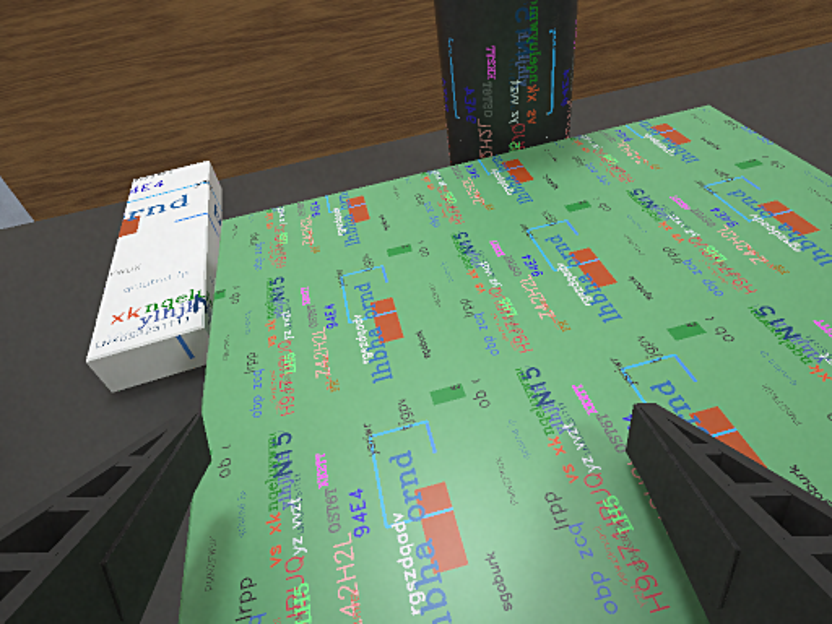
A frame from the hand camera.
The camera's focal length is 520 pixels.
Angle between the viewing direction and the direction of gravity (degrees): 47
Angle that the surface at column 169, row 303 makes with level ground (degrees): 0
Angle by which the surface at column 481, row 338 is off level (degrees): 0
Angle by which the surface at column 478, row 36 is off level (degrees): 90
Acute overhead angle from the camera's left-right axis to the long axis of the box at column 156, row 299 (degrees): 74
